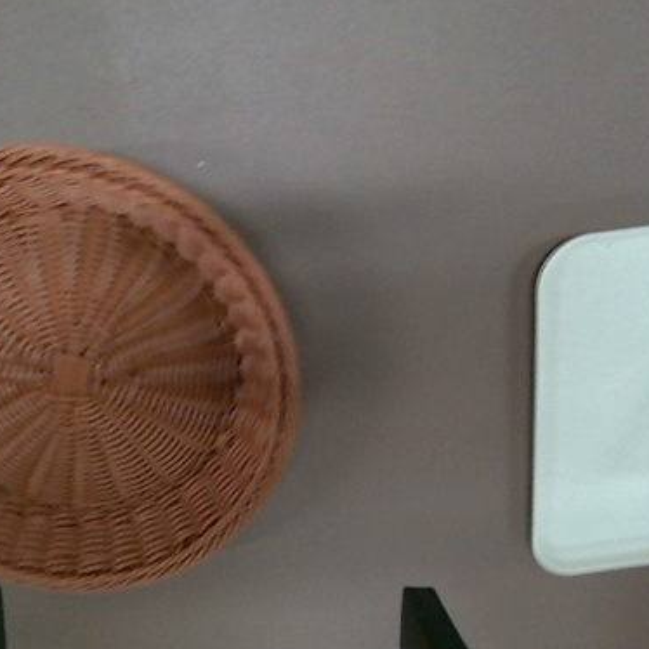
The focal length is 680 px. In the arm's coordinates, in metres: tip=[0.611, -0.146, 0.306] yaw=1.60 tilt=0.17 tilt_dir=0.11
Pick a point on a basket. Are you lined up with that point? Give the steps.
Basket: at (61, 372)
Spot straight below the gripper: (229, 318)
Error right in the picture ≈ -0.113 m
Error up in the picture ≈ -0.038 m
Picture right, in the arm's axes = (cos(yaw), sin(yaw)) = (cos(1.60), sin(1.60)) = (-0.029, 1.000)
Picture up, in the arm's axes = (-sin(yaw), cos(yaw)) = (-1.000, -0.029)
Move = error right × picture right + error up × picture up = -0.113 × (-0.029, 1.000) + (-0.038) × (-1.000, -0.029) = (0.041, -0.112) m
Target = tip + move = (0.611, -0.146) + (0.041, -0.112) = (0.652, -0.258) m
Distance to move = √(0.041² + (-0.112)²) = 0.119 m
Lined up (within 0.02 m)? 0.119 ≥ 0.02, so no
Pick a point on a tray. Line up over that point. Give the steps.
Tray: at (620, 389)
Spot straight below the gripper: (229, 318)
Error right in the picture ≈ 0.277 m
Error up in the picture ≈ -0.062 m
Picture right, in the arm's axes = (cos(yaw), sin(yaw)) = (cos(1.60), sin(1.60)) = (-0.029, 1.000)
Picture up, in the arm's axes = (-sin(yaw), cos(yaw)) = (-1.000, -0.029)
Move = error right × picture right + error up × picture up = 0.277 × (-0.029, 1.000) + (-0.062) × (-1.000, -0.029) = (0.054, 0.279) m
Target = tip + move = (0.611, -0.146) + (0.054, 0.279) = (0.665, 0.133) m
Distance to move = √(0.054² + 0.279²) = 0.284 m
Lined up to begin with (within 0.02 m)? 0.284 ≥ 0.02, so no
